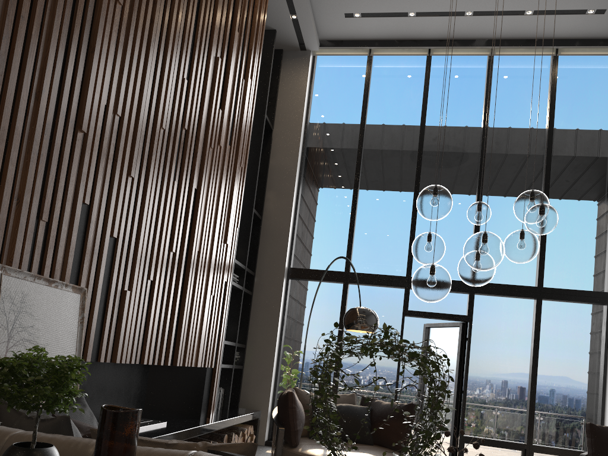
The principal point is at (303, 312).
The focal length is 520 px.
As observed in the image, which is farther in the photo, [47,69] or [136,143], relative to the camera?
[136,143]

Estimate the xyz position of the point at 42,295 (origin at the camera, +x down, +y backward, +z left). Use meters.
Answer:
(-0.09, -2.80, 1.41)

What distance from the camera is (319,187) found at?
25.2 ft

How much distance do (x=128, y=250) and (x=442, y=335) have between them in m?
5.01

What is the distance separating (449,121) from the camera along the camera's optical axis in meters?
7.45

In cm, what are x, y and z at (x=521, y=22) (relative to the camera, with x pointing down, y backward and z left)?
(-384, -688, -287)

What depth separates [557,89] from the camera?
23.7ft

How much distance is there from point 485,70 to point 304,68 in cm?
261

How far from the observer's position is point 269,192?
7.51 meters

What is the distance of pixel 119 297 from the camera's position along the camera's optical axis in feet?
11.9

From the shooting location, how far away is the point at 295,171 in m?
7.48

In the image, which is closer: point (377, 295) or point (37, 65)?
point (37, 65)

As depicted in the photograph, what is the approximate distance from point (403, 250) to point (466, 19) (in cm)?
316

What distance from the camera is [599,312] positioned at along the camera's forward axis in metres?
6.79

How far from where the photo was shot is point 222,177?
5.30 meters

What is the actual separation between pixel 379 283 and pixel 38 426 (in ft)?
18.7

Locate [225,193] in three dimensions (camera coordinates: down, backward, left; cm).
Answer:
(-125, -546, 83)

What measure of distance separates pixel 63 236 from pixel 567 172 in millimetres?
6611

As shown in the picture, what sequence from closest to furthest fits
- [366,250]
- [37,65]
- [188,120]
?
[37,65] < [188,120] < [366,250]

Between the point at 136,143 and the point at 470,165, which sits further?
the point at 470,165

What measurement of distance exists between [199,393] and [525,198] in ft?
12.0

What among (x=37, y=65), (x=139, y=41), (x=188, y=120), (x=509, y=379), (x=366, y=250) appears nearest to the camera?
(x=37, y=65)

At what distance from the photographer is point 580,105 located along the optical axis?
7.15m
